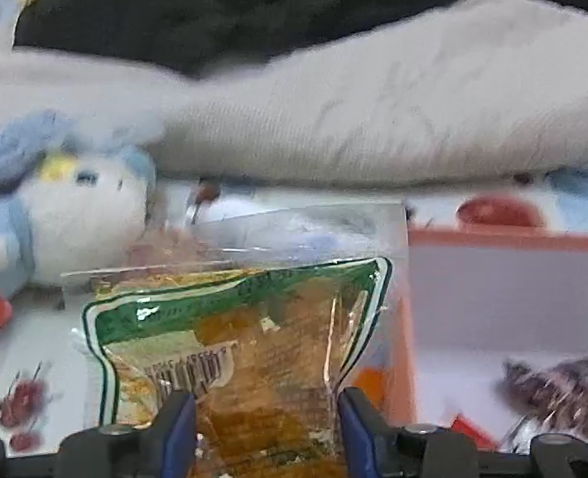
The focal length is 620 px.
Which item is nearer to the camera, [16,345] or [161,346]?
[161,346]

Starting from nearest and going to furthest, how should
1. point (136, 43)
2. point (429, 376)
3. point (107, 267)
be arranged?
point (429, 376), point (107, 267), point (136, 43)

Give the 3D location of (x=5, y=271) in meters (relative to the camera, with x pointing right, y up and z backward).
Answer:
(-0.231, -0.025, -0.455)

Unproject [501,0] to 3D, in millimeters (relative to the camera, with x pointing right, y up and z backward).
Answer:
(317, 362, -848)

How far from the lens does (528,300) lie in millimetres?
437

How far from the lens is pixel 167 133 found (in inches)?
25.17

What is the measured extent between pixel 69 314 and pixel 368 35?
1.734 feet

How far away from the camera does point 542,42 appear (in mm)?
780

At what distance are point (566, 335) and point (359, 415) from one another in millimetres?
396

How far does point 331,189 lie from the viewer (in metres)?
0.657

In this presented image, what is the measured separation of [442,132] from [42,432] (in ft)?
1.571

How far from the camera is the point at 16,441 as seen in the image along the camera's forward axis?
15.55 inches

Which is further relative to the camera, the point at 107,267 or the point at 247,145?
the point at 247,145

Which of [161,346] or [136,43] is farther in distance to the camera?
[136,43]

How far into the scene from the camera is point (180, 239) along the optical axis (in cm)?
56.7

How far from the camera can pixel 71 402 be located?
43.0 centimetres

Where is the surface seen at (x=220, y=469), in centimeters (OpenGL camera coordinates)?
(-1.7, -5.4, -13.8)

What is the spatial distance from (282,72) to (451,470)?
0.673 metres

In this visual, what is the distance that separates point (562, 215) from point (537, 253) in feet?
0.772

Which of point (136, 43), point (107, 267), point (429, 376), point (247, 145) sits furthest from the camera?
point (136, 43)

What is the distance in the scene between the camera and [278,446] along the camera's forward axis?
140 millimetres

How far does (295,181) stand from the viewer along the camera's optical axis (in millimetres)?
651

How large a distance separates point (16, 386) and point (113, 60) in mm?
496
